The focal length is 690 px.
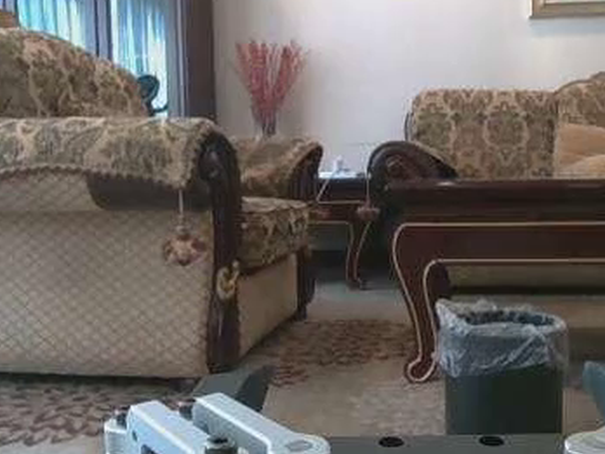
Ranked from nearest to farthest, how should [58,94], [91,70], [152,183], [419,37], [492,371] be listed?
[492,371] < [152,183] < [58,94] < [91,70] < [419,37]

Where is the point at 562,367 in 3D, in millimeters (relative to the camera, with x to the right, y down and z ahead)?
(454, 247, 1153)

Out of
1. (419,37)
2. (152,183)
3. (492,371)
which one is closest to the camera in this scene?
(492,371)

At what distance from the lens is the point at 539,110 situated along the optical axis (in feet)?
11.12

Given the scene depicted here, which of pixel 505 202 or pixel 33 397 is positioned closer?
pixel 505 202

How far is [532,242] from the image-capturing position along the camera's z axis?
165.4 centimetres

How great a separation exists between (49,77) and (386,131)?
211.8cm

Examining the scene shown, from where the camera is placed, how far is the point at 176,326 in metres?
1.71

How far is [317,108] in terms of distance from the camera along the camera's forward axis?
12.977ft

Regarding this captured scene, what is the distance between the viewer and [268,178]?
240.8 cm

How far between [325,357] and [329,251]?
189.9cm

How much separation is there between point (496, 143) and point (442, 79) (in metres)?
0.58

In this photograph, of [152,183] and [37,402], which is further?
[37,402]

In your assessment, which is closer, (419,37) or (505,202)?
(505,202)

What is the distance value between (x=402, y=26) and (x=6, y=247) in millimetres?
2657

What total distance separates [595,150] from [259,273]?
199.0cm

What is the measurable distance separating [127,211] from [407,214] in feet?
2.24

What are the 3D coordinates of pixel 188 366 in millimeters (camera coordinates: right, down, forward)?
(-267, 334, 1694)

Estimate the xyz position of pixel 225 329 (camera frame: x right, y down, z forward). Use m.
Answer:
(-0.186, 0.254, 1.740)

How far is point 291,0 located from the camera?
12.975 feet

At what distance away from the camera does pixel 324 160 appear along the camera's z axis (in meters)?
3.92

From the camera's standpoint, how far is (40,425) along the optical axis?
1.59 meters

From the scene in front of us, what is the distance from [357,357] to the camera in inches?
79.59
